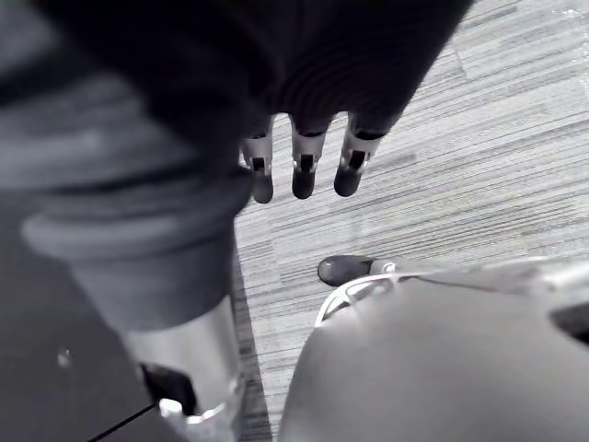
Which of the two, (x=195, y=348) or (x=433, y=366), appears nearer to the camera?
(x=195, y=348)

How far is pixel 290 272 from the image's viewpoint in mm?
639

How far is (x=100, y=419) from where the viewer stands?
276 mm

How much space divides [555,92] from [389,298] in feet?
2.261

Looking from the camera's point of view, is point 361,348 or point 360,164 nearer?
point 361,348

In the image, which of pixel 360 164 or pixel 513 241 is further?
pixel 513 241

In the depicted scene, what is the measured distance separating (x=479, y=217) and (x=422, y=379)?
21.56 inches

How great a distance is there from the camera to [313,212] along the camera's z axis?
64.6cm

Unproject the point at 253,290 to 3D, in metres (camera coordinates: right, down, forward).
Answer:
(-0.080, 0.142, 0.655)

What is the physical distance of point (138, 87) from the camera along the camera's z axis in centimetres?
3.9

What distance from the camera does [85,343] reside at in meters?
0.284

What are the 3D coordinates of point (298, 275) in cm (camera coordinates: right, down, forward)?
(2.6, 10.4, 63.2)

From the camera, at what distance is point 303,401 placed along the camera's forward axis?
0.132 meters

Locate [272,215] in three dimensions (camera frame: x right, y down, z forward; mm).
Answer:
(-35, -35, 672)

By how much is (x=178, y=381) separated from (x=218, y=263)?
1.10 inches

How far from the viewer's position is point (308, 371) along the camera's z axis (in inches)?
4.74

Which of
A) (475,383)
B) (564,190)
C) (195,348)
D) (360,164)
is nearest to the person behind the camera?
(195,348)

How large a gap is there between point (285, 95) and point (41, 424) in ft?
1.061

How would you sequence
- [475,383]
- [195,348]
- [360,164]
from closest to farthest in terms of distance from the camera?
1. [195,348]
2. [475,383]
3. [360,164]

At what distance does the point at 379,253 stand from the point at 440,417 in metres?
0.509

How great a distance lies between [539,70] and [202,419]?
824 mm

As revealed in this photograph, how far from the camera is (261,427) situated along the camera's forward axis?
59.9 centimetres

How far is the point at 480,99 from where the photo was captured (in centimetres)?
58.6
